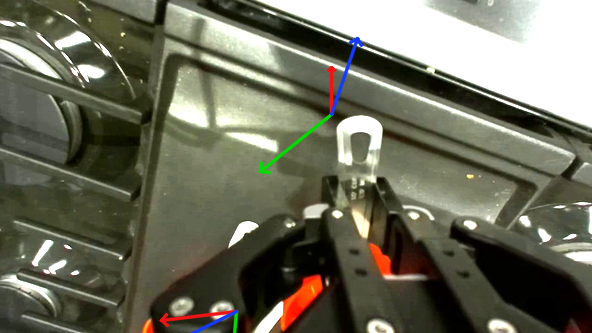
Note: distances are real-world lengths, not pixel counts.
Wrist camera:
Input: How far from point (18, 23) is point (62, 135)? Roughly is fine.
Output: 8 cm
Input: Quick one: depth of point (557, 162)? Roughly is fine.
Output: 18 cm
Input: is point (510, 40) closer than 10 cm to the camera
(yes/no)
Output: no
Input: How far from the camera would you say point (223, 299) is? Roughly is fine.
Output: 9 cm
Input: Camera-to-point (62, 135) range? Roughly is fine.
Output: 25 cm
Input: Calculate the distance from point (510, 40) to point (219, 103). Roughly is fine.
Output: 17 cm
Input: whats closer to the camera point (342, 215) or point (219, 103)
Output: point (342, 215)
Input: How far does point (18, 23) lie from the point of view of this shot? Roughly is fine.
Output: 23 cm
